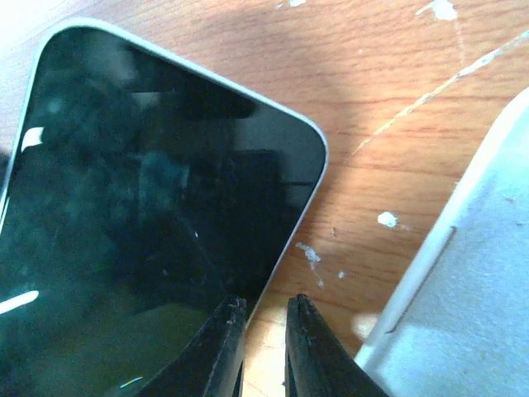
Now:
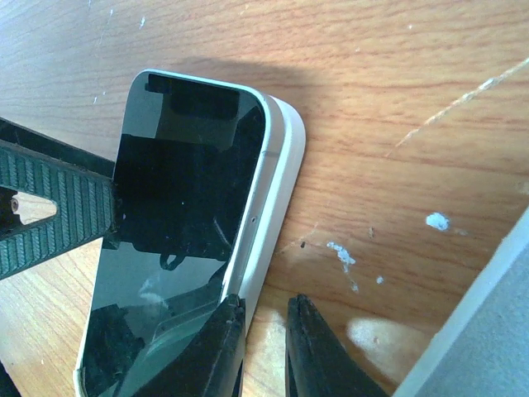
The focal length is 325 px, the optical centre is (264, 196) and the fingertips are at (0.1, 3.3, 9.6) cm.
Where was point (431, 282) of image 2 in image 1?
[384, 274]
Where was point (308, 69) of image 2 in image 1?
[278, 88]
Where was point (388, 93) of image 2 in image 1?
[345, 108]
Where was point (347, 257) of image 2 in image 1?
[313, 255]
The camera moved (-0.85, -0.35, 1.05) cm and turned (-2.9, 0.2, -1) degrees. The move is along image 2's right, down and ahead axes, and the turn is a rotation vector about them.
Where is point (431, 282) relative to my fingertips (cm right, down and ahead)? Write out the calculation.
Same point in image 1: (384, 274)
Lens distortion: small
Corrected for the turn = (384, 274) rotated by (2.9, -0.2, 1) degrees = (380, 259)
Parallax in x = 380 - 431 = -51 px
Pixels from centre = 380 - 264 = 116 px
Depth = (focal length · move right - pixels from centre · move ahead) / parallax = (325 · (-0.85) - 116 · 1.05) / (-51) = (-276.25 - 121.8) / (-51) = -398.05 / (-51) = 7.8 cm
Right of the camera = (x - centre x) · depth / focal length = (431 - 264) · 7.8 / 325 = 4.0 cm
Down from the camera = (y - centre y) · depth / focal length = (282 - 196) · 7.8 / 325 = 2.1 cm
Offset = (right, down, depth) - fingertips = (4.0, 2.1, 7.8) - (0.1, 3.3, 9.6) = (3.9, -1.2, -1.8) cm
Between the fingers? maybe
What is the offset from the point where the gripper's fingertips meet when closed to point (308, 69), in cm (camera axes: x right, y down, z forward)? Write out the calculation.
Same point in image 1: (278, 88)
Lens distortion: small
Corrected for the turn = (278, 88) rotated by (2.9, -0.2, 1) degrees = (279, 70)
Parallax in x = 279 - 308 = -29 px
Pixels from centre = 279 - 264 = 15 px
Depth = (focal length · move right - pixels from centre · move ahead) / parallax = (325 · (-0.85) - 15 · 1.05) / (-29) = (-276.25 - 15.75) / (-29) = -292 / (-29) = 10.1 cm
Right of the camera = (x - centre x) · depth / focal length = (308 - 264) · 10.1 / 325 = 1.4 cm
Down from the camera = (y - centre y) · depth / focal length = (69 - 196) · 10.1 / 325 = -3.9 cm
Offset = (right, down, depth) - fingertips = (1.4, -3.9, 10.1) - (0.1, 3.3, 9.6) = (1.3, -7.2, 0.5) cm
Between the fingers? no
